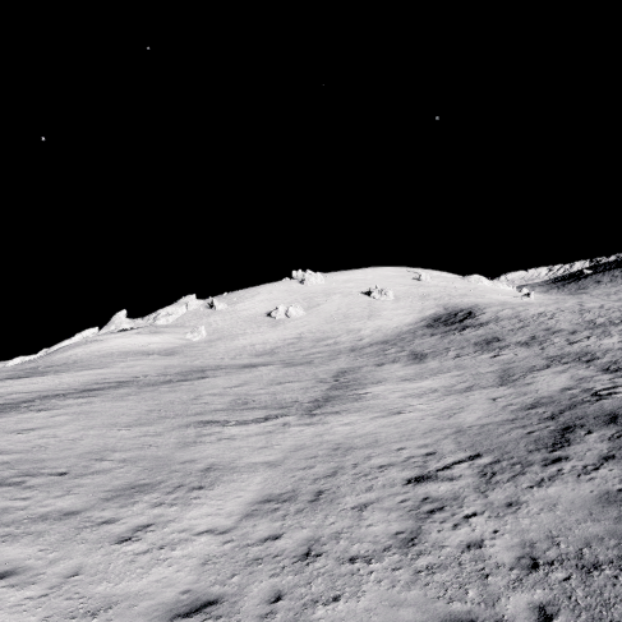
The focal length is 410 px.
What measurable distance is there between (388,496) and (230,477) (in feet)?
16.0

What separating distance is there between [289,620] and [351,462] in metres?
6.88

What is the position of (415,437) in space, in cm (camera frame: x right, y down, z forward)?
(379, 472, 1511)

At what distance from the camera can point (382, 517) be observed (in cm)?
940

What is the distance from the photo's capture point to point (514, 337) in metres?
38.5

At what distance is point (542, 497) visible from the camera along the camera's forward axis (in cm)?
969

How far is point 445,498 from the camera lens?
33.3ft

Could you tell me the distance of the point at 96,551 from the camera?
27.6 ft

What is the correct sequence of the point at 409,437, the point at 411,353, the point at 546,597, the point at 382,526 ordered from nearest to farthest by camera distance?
the point at 546,597
the point at 382,526
the point at 409,437
the point at 411,353

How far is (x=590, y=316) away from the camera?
43.4 metres

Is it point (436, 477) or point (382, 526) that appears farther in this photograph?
point (436, 477)

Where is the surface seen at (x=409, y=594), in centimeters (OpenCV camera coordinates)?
(161, 475, 678)

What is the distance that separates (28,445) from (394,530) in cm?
1456

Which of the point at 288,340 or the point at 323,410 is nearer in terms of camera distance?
the point at 323,410

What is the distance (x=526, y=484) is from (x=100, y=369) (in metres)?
43.5

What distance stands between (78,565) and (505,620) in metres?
7.84

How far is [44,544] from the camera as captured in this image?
340 inches

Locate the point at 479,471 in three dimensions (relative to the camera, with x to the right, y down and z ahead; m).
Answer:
(4.67, 4.56, 11.58)

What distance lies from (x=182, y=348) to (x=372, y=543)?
2351 inches

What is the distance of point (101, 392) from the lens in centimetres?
2708

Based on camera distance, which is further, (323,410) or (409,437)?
(323,410)

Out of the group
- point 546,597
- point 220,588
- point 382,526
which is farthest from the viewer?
point 382,526

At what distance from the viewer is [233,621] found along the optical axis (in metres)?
6.38
